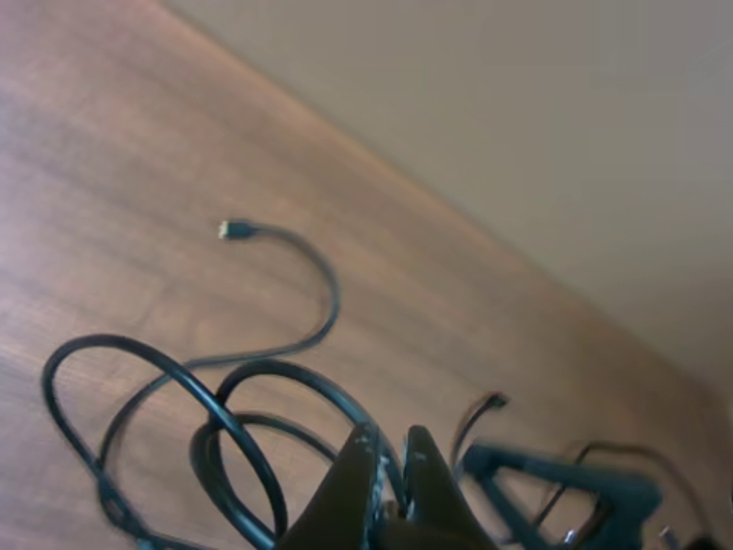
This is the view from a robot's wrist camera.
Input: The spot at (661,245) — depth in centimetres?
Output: 62.8 centimeters.
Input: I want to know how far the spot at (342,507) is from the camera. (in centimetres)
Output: 6.3 centimeters.
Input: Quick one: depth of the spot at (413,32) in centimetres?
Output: 48.8 centimeters.
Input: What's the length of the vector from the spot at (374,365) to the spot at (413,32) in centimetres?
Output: 33.1 centimeters.
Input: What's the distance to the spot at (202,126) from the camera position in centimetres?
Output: 48.8 centimeters.
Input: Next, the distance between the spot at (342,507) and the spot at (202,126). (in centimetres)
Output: 48.4 centimeters.
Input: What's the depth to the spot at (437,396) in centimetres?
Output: 50.7 centimeters.
